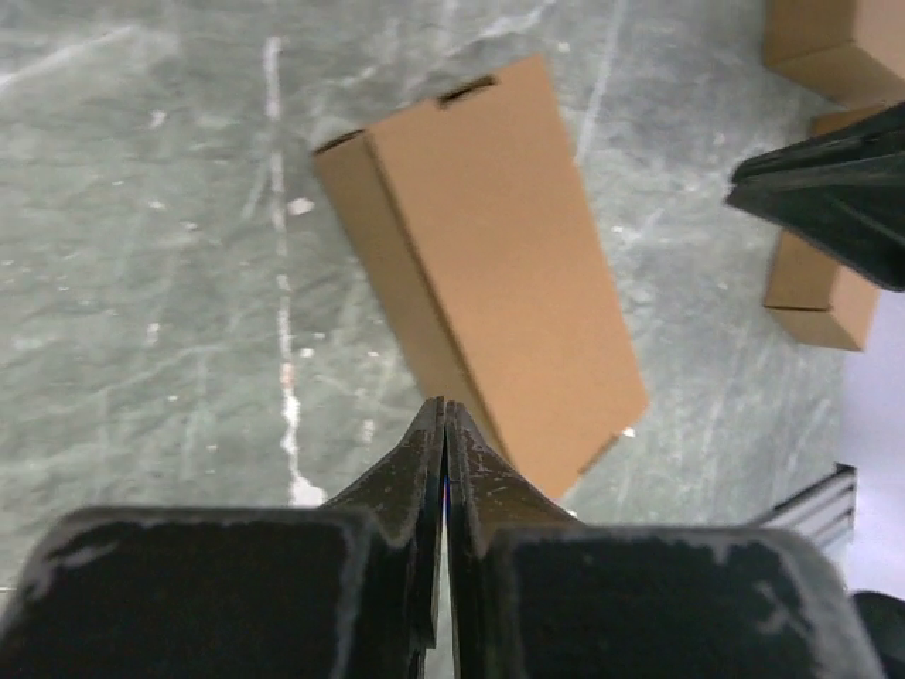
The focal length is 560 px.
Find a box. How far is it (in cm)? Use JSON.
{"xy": [457, 194], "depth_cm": 20.5}
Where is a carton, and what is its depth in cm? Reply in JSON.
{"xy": [818, 297], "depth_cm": 42.7}
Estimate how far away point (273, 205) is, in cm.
21.8
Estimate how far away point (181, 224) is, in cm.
20.0
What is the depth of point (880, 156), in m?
0.202
